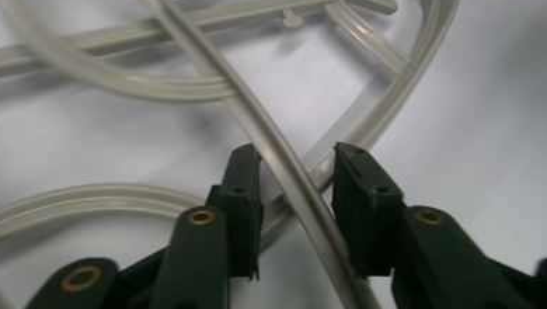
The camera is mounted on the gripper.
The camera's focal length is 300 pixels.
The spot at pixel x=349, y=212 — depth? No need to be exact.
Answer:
0.08 metres.
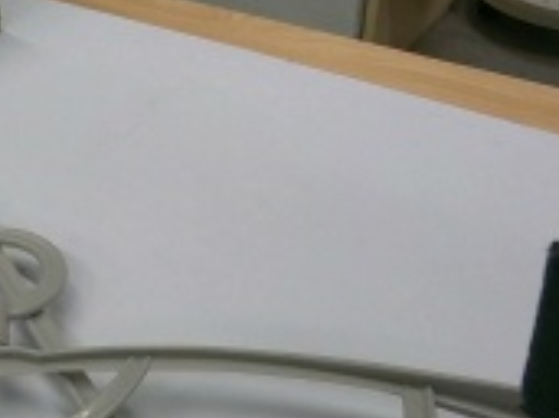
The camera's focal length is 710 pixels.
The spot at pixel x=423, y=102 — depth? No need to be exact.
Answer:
0.47 metres.
